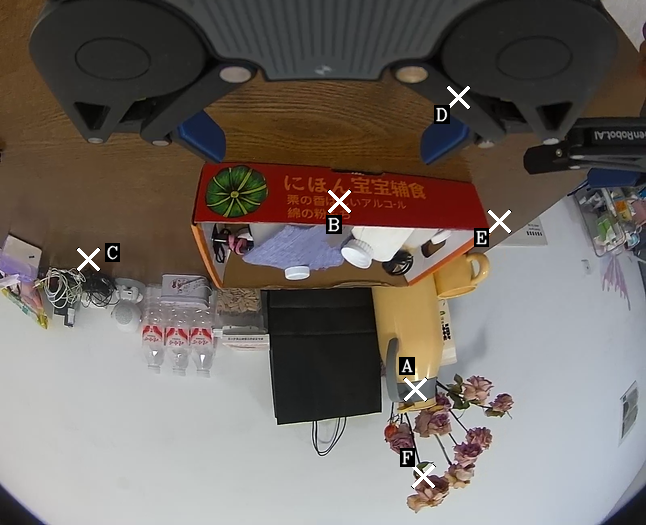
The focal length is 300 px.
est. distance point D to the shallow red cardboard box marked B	227 millimeters.
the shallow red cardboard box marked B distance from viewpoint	288 millimeters.
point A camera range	516 millimeters.
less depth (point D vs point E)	Point D.
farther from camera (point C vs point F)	Point C.
